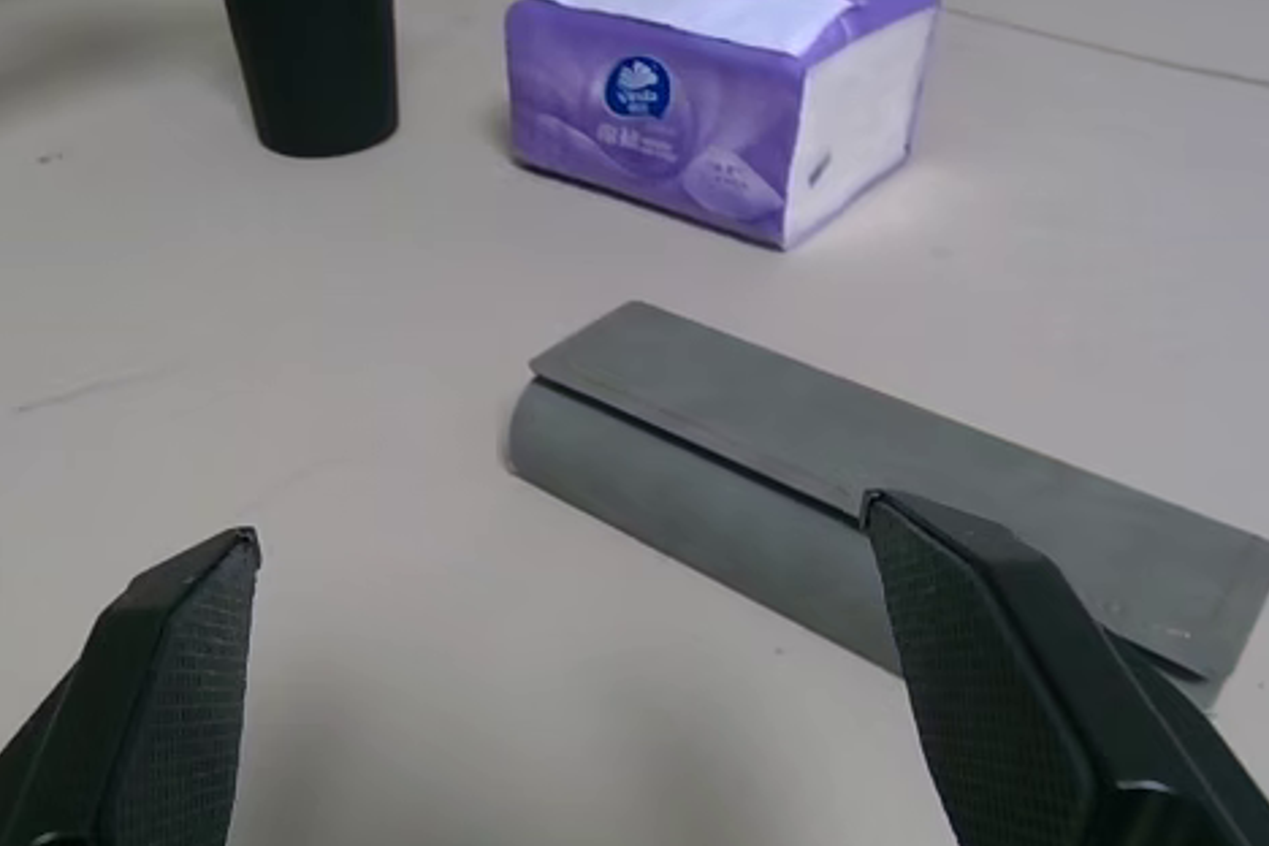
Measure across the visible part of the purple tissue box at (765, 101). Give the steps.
Physical size ≈ 14.7 cm
Endpoints: (508, 65), (911, 123)
Size in the image = √((911 − 508)² + (123 − 65)²) = 407 px
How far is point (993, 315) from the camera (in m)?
0.32
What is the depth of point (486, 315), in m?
0.34
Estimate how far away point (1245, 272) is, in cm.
32.9
